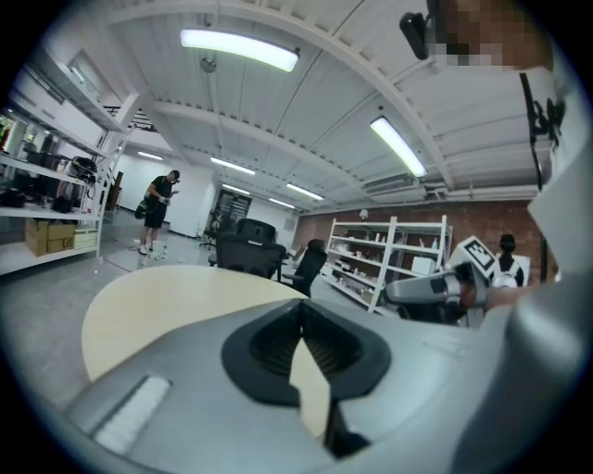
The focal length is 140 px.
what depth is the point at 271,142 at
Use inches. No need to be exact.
73
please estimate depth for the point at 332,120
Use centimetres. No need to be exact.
135
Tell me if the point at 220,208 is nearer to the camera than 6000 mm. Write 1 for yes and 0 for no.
1
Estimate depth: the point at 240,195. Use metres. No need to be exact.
3.84
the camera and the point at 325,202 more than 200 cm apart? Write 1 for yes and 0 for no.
1
